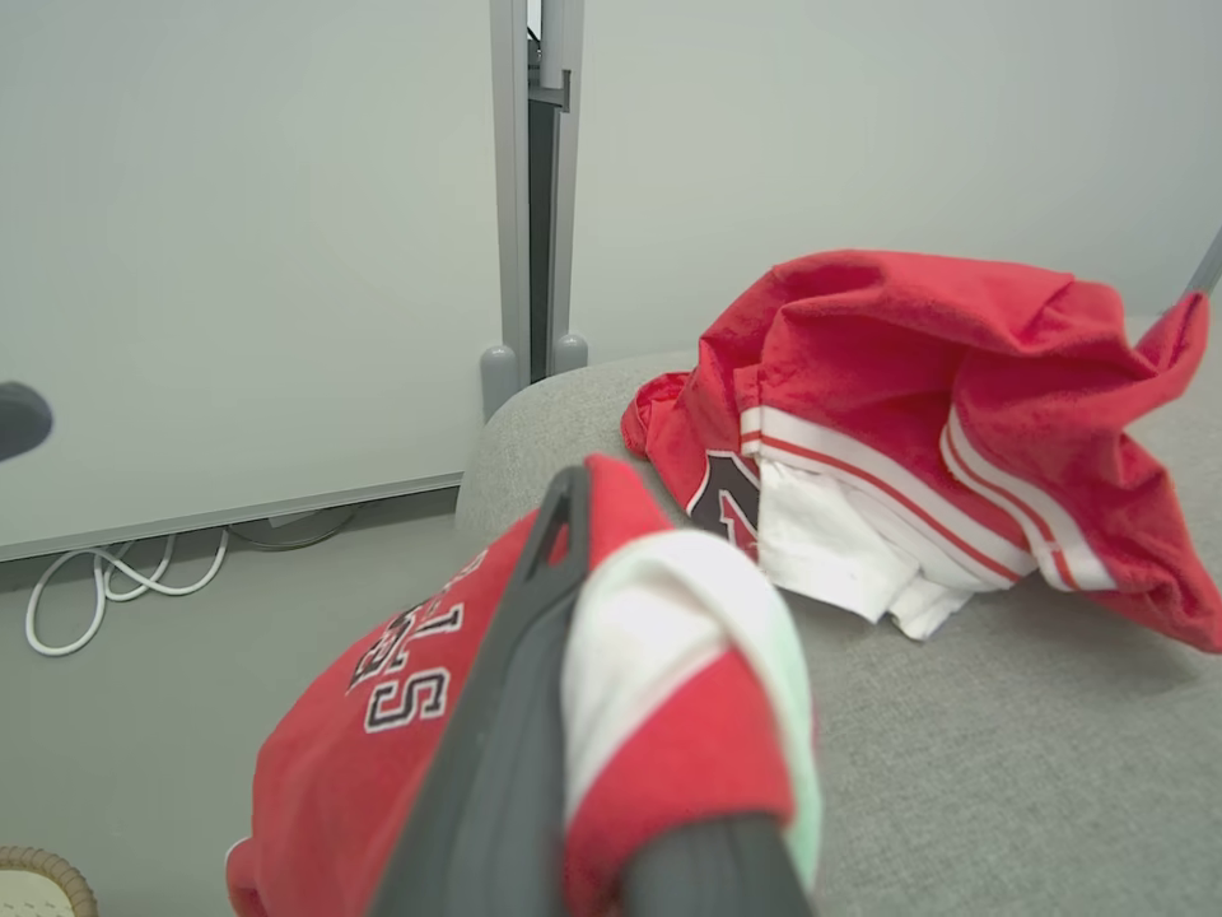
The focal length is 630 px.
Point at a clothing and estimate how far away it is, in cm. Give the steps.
Pixel: (887, 437)
Edge pixels: (621, 430), (1151, 457)
Size in pixels = sqrt((1151 - 621)^2 + (457 - 430)^2) = 531 px
True size: about 20.4 cm
Distance from the camera = focal length * true size / size in pixels = 630 * 20.4 / 531 = 24.2 cm
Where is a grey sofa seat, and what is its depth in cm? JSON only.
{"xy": [1080, 772], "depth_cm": 18.2}
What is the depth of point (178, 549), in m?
0.712
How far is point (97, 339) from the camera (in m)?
0.527
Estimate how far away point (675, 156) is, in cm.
60.4
